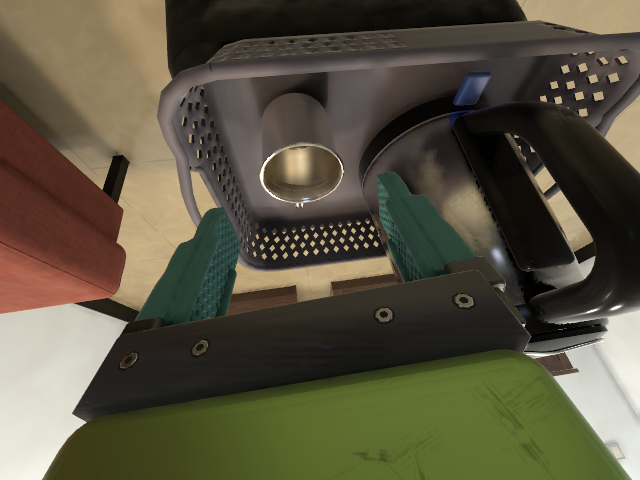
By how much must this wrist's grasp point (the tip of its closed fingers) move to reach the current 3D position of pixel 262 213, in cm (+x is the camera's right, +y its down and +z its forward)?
(-6.6, -1.9, 20.0)

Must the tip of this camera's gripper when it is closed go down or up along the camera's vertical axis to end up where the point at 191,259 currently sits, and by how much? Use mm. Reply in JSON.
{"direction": "down", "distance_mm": 24}

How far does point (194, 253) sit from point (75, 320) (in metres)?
1.848

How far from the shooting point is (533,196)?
0.183 metres

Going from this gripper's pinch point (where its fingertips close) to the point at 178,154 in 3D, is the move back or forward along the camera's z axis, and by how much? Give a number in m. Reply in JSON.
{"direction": "forward", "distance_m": 0.022}

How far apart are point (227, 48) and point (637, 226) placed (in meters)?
0.233

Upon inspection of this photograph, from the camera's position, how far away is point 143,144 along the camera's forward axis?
0.782 metres

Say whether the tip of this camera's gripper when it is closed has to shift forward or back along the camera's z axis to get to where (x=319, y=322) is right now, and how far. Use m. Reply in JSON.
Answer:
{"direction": "back", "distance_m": 0.090}

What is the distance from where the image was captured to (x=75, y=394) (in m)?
1.367

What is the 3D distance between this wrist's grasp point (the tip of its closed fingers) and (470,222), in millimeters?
120

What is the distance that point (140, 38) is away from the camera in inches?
22.29

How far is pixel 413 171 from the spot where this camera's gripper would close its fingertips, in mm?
119

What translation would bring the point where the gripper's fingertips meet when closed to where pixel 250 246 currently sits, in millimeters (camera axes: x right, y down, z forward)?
(-77, 24, 183)

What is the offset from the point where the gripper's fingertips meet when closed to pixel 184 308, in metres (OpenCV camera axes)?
(-0.037, 0.039, -0.062)

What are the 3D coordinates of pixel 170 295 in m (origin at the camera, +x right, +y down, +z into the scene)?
(-0.052, 0.019, 0.095)

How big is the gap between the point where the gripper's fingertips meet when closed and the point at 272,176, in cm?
9.0

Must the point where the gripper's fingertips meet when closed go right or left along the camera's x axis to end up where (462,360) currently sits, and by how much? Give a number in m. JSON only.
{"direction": "right", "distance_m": 0.035}

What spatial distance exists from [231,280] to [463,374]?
0.109 meters

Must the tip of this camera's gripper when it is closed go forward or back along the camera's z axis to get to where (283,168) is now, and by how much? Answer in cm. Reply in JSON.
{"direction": "forward", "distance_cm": 9.3}

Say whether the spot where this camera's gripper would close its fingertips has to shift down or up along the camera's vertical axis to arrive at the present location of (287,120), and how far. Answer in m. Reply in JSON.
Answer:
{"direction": "up", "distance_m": 0.071}
